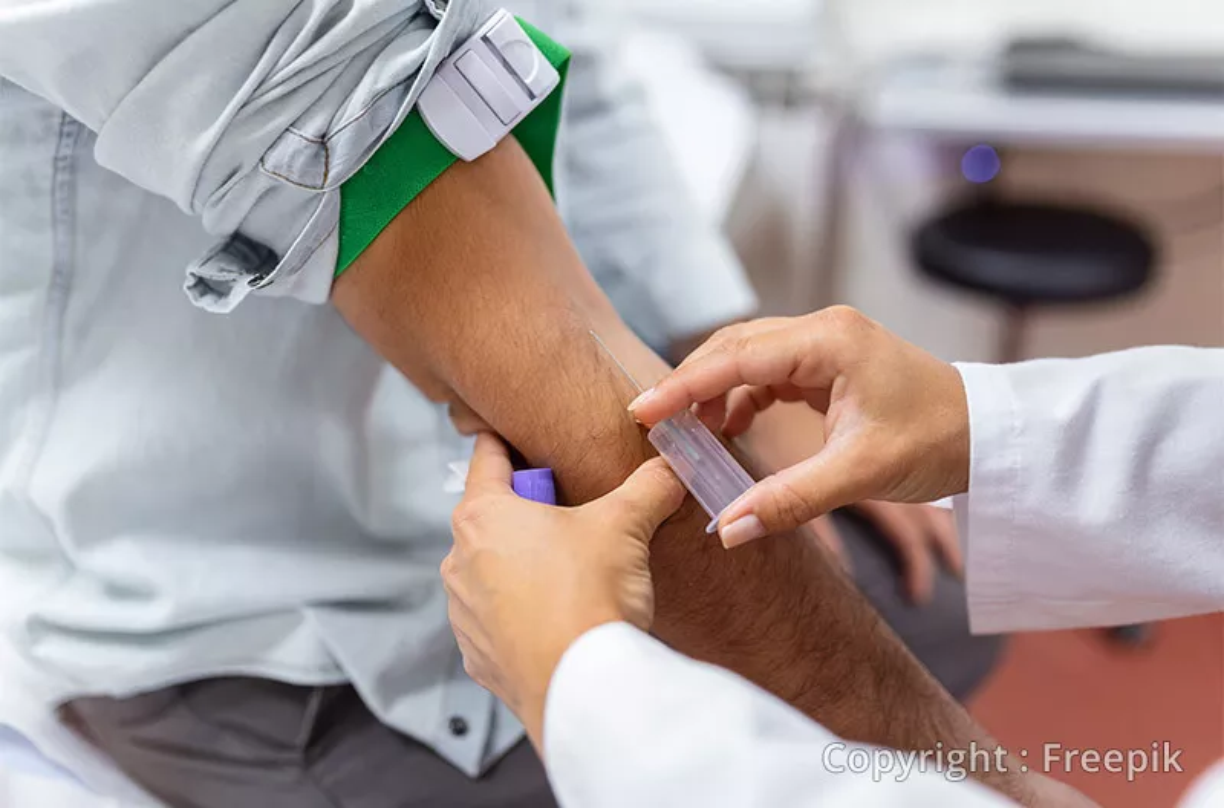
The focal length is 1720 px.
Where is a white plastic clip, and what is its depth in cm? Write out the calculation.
Location: (487, 87)
Endpoints: (439, 140), (530, 39)
Span in pixels = √((530 - 439)² + (140 - 39)²) = 136 px
Actual span ≈ 5.5 cm
Distance from the camera = focal length × actual span / span in pixels = 1720 × 5.5 / 136 = 69.6 cm
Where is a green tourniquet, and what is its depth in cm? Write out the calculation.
Location: (433, 158)
Endpoints: (341, 222), (568, 66)
Span in pixels = √((568 - 341)² + (222 - 66)²) = 275 px
Actual span ≈ 11.3 cm
Distance from the camera = focal length × actual span / span in pixels = 1720 × 11.3 / 275 = 70.7 cm
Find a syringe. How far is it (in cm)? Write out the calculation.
Location: (693, 455)
Endpoints: (592, 331), (732, 502)
Span in pixels = √((732 - 592)² + (502 - 331)²) = 221 px
Actual span ≈ 9.1 cm
Distance from the camera = focal length × actual span / span in pixels = 1720 × 9.1 / 221 = 70.8 cm
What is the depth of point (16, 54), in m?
0.66
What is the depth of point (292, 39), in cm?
66.8
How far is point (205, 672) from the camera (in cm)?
78.7
